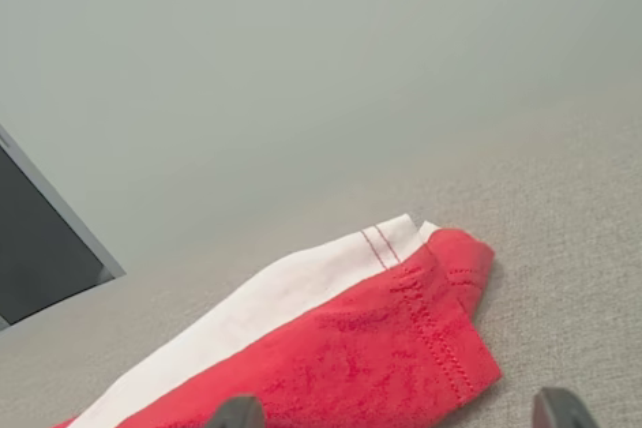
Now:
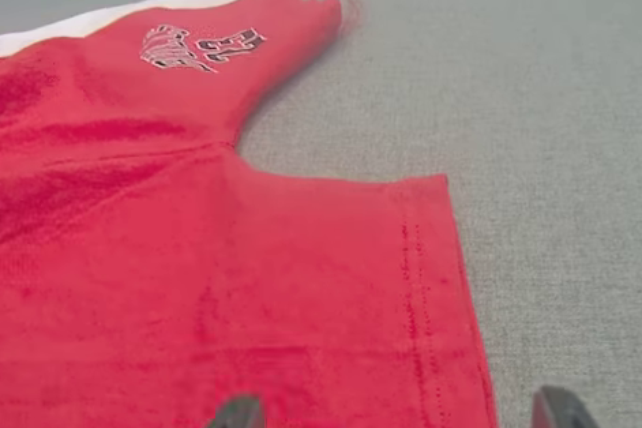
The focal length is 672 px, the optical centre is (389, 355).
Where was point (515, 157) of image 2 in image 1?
out of view
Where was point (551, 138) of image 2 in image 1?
out of view
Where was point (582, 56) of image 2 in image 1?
out of view
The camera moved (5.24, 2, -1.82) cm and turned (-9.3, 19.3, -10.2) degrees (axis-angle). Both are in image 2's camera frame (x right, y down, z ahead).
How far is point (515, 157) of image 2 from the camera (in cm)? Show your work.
In image 1: out of view, so can't triangulate
Depth ≈ 25.2 cm
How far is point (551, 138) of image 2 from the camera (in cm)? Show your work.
In image 1: out of view, so can't triangulate
Depth ≈ 25.9 cm
